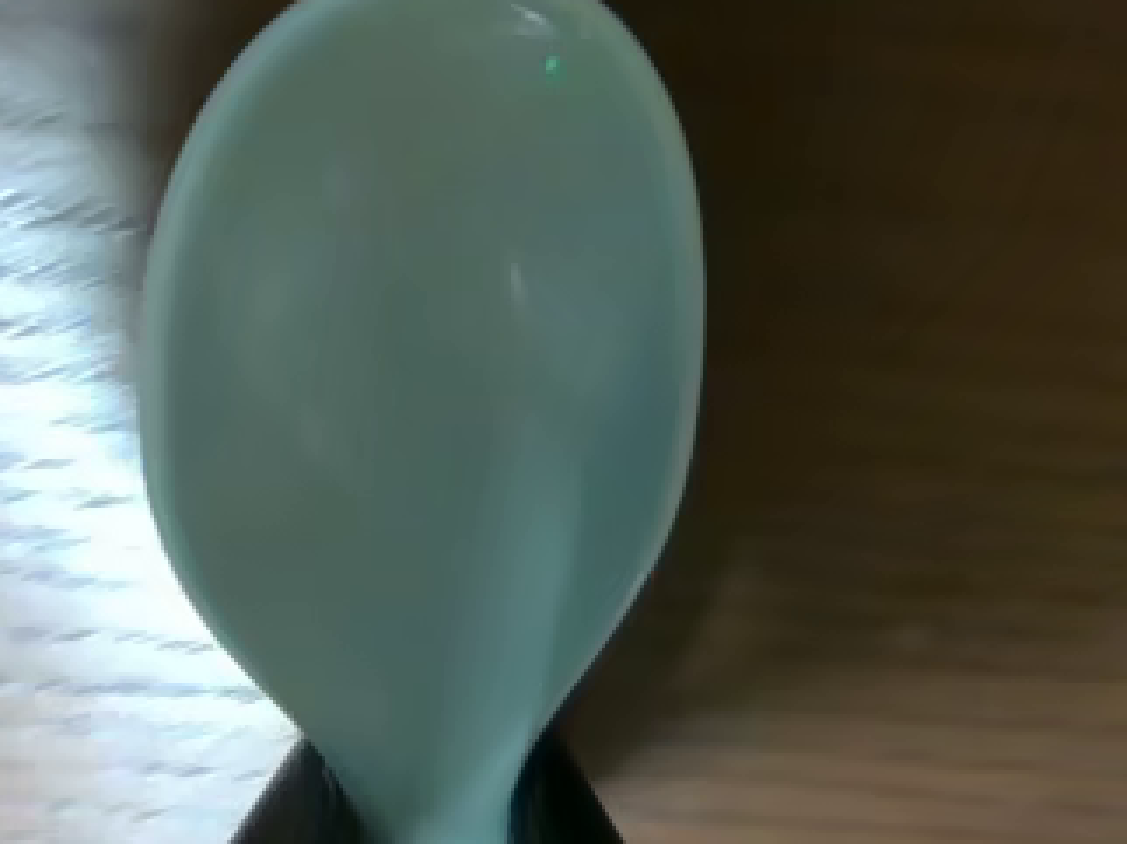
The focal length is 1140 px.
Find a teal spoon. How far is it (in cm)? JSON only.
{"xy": [432, 288], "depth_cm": 6.3}
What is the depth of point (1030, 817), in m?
0.098
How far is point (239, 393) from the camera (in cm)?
6.7
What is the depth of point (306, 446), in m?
0.068
